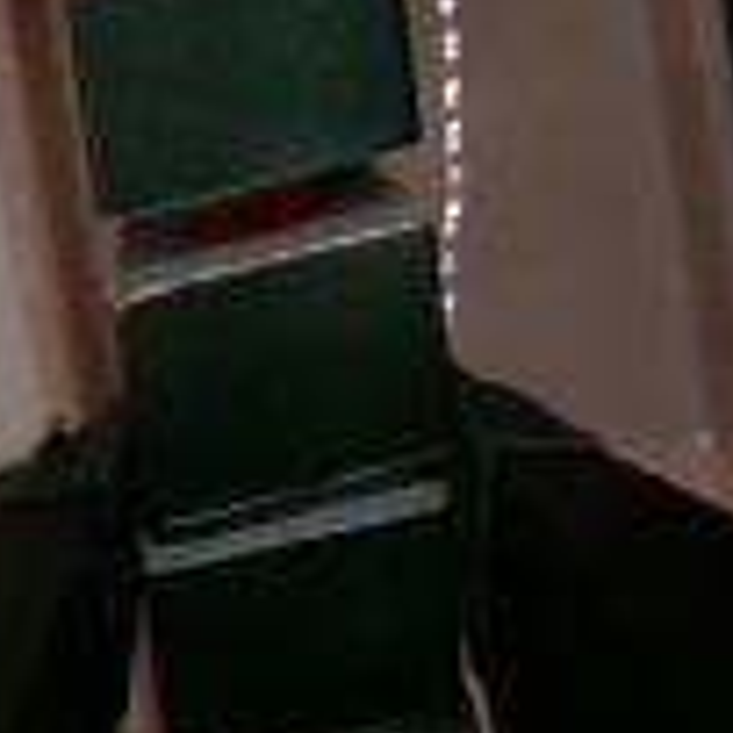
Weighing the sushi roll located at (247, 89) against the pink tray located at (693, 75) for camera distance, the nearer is the sushi roll.
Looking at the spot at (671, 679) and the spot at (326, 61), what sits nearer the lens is the spot at (671, 679).
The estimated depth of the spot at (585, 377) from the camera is 269 mm.
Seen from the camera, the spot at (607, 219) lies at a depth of 269 mm.
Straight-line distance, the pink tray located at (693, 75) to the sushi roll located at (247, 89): 169 mm.
